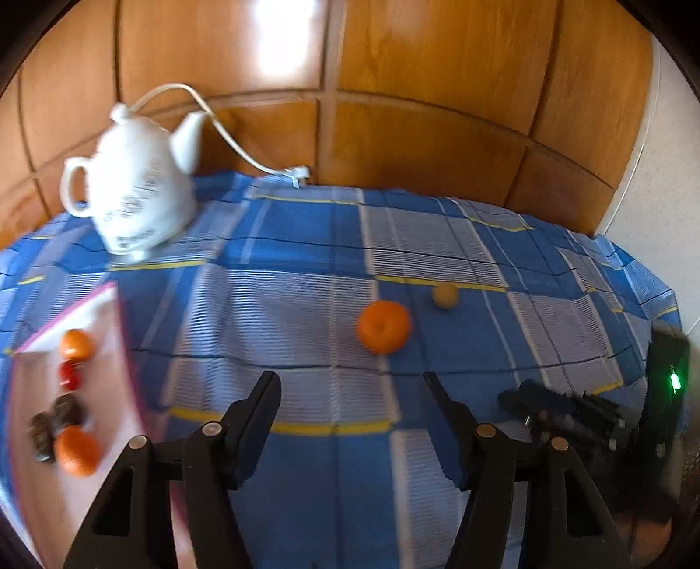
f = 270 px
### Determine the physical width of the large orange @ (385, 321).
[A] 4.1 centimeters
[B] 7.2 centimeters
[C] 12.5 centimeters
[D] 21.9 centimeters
[A]

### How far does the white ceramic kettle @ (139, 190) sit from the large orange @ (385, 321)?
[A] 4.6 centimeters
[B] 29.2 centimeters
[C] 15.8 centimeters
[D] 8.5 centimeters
[B]

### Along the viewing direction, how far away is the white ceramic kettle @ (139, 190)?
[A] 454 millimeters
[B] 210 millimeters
[B]

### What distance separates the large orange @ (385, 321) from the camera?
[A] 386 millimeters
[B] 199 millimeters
[B]

